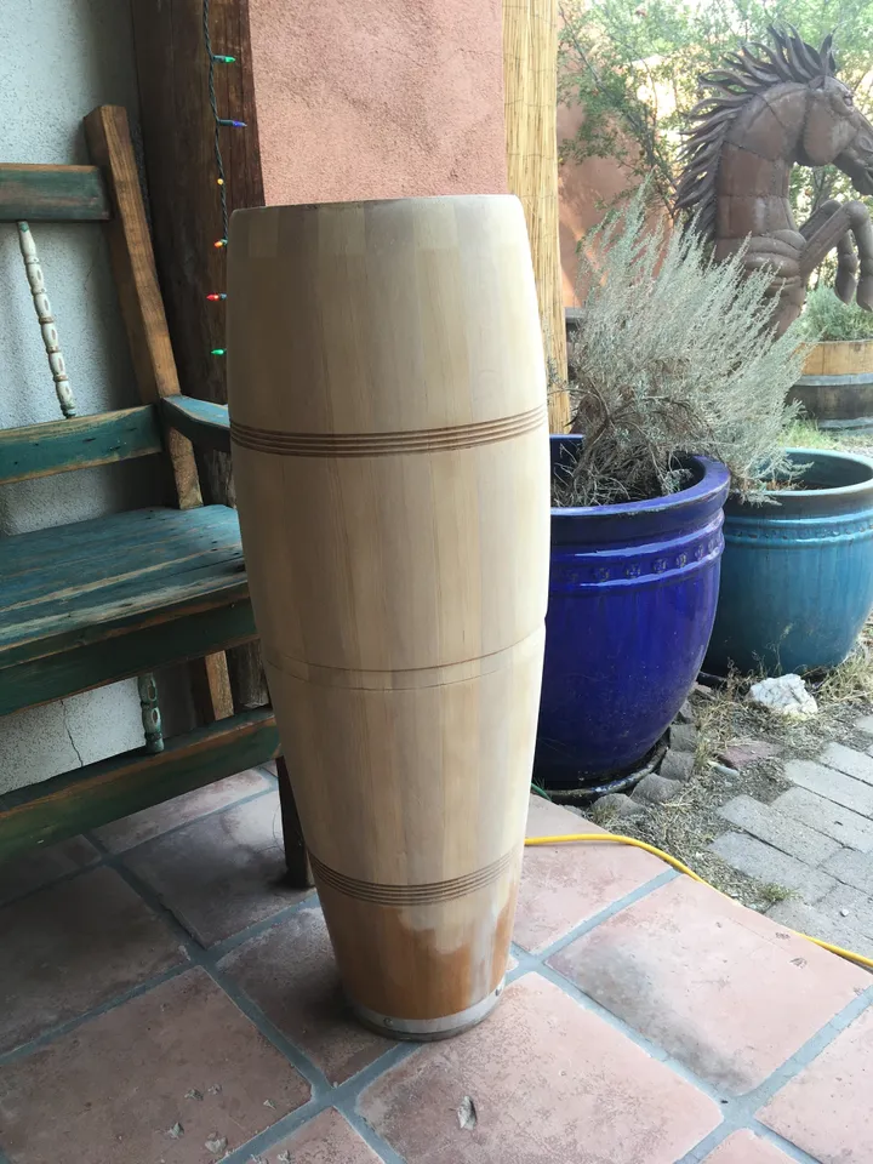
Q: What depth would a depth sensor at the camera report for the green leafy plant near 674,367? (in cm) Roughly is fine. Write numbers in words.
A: Two hundred three centimetres
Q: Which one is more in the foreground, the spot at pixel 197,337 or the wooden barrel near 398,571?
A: The wooden barrel near 398,571
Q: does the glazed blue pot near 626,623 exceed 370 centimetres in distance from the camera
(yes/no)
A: No
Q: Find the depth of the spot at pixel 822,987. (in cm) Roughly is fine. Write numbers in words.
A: One hundred forty-nine centimetres
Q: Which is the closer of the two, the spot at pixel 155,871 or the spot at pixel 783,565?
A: The spot at pixel 155,871
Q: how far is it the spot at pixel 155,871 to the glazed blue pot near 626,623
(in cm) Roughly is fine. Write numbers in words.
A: Sixty-nine centimetres
